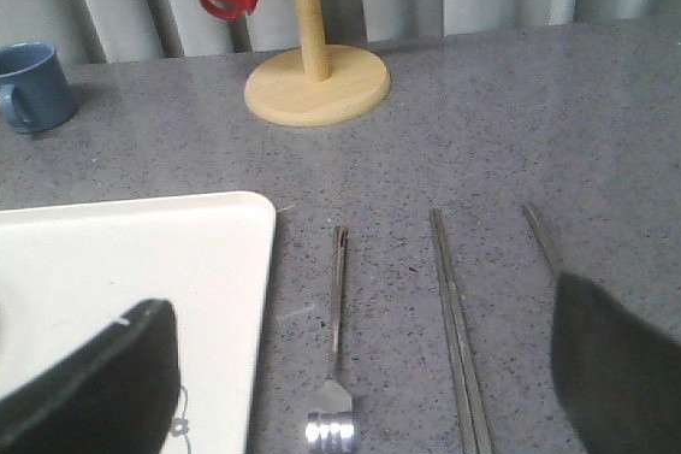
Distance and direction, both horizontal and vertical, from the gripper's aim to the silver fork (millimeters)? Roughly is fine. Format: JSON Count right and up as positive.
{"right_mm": -19, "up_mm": -167}
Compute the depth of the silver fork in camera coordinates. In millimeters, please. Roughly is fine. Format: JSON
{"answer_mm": 317}
